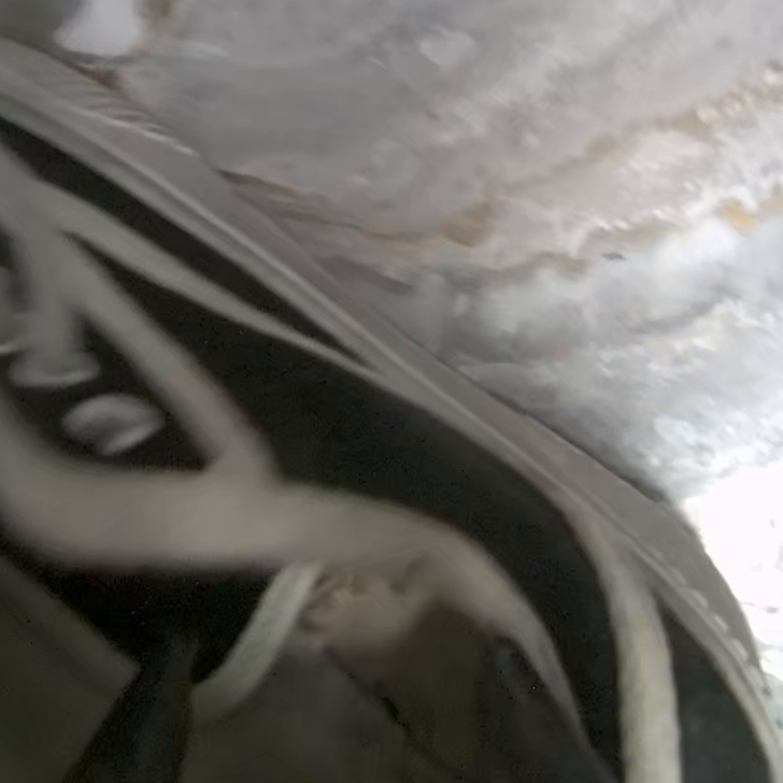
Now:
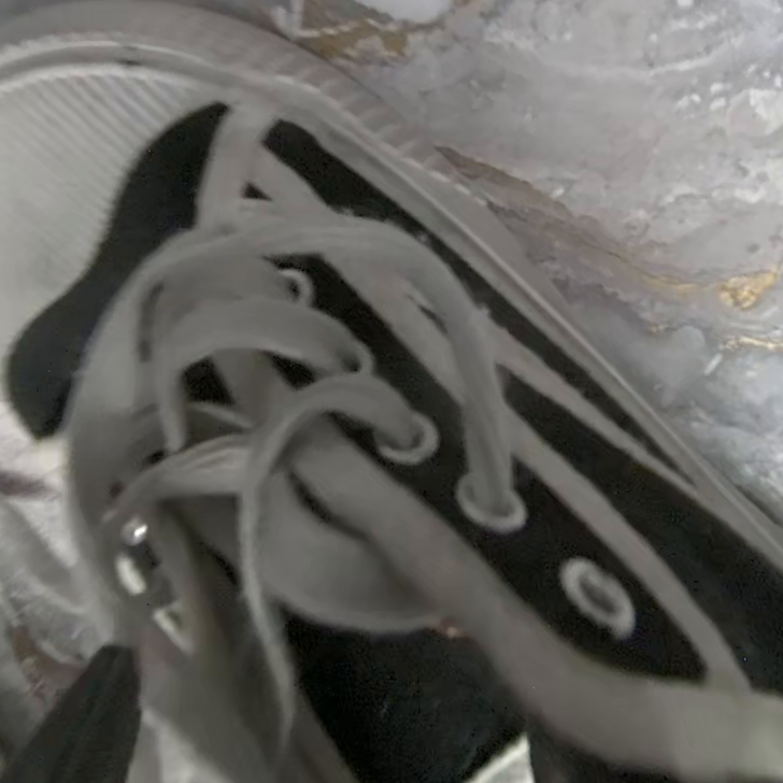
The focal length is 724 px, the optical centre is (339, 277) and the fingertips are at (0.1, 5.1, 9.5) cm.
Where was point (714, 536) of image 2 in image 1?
[334, 383]
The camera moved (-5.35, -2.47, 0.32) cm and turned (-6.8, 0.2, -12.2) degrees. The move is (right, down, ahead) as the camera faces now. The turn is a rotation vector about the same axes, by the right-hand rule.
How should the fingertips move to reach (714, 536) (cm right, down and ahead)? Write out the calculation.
In image 1: (334, 383)
Lens distortion: small
Corrected for the turn = (334, 383) rotated by (6.8, -0.2, 12.2) degrees = (319, 293)
Parallax in x = 319 - 714 = -395 px
Pixels from centre = 319 - 339 = -20 px
Depth = (focal length · move right - pixels from centre · move ahead) / parallax = (724 · (-5.35) - (-20) · 0.32) / (-395) = (-3873.4 - (-6.4)) / (-395) = -3867 / (-395) = 9.8 cm
Right of the camera ≈ 5.1 cm
Down from the camera ≈ 3.3 cm
Offset = (right, down, depth) - fingertips = (5.1, 3.3, 9.8) - (0.1, 5.1, 9.5) = (5.0, -1.8, 0.3) cm
Between the fingers? no
